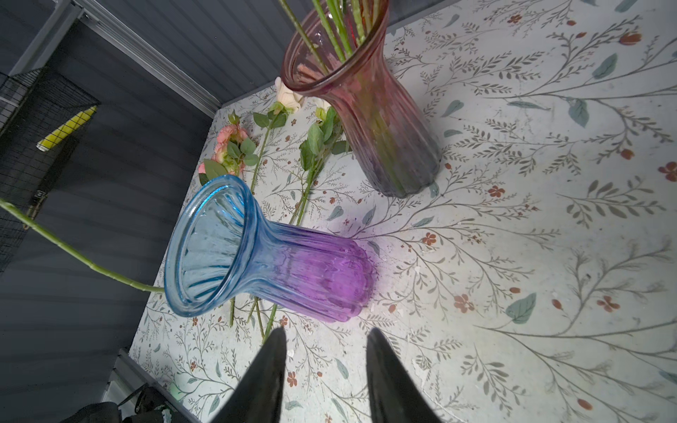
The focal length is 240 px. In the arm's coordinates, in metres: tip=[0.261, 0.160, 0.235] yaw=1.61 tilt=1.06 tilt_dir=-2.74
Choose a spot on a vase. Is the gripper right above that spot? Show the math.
Vase: pixel (219, 254)
Spot straight below the gripper: (433, 339)
Error right in the image ≈ -0.137 m
Error up in the image ≈ 0.067 m
Image right, in the arm's axes = (cos(yaw), sin(yaw)) = (cos(1.61), sin(1.61)) = (-0.039, 0.999)
Image up, in the arm's axes = (-sin(yaw), cos(yaw)) = (-0.999, -0.039)
Move = error right × image right + error up × image up = -0.137 × (-0.039, 0.999) + 0.067 × (-0.999, -0.039) = (-0.062, -0.139) m
Target = tip + move = (0.261, 0.160) + (-0.062, -0.139) = (0.199, 0.021) m
Length of the move = √((-0.062)² + (-0.139)²) = 0.152 m
Lined up (within 0.02 m)? 0.152 ≥ 0.02, so no
